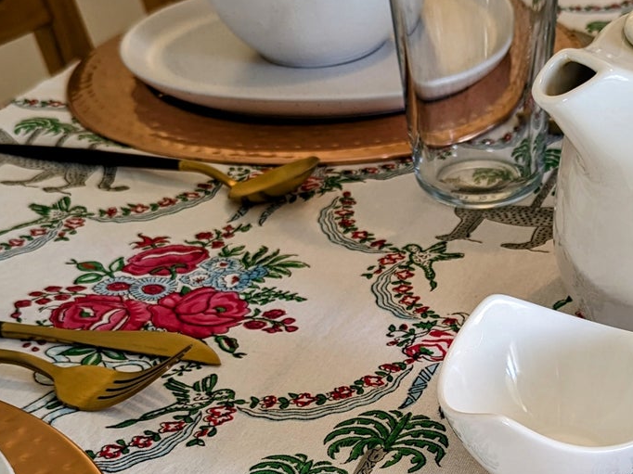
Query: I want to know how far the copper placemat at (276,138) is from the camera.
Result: about 103.2 cm
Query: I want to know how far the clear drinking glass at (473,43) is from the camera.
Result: about 90.5 cm
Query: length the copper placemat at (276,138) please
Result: about 27.2 cm
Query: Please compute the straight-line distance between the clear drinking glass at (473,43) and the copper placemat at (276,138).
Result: about 18.4 cm
